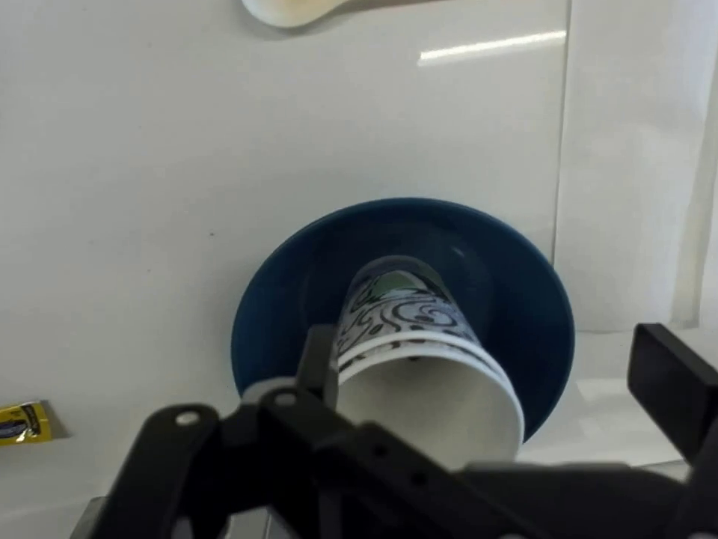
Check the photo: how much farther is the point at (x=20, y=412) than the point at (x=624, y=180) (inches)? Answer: 2.4in
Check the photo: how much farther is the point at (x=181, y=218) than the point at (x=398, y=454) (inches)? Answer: 9.0in
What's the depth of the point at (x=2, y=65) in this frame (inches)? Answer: 11.2in
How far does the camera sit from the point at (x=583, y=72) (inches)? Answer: 11.2in
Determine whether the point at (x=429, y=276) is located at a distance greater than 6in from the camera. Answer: yes
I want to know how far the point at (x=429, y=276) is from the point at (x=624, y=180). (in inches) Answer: 5.0in
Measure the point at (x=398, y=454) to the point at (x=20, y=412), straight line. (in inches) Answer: 14.4in
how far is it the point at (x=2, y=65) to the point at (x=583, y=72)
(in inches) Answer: 11.6in
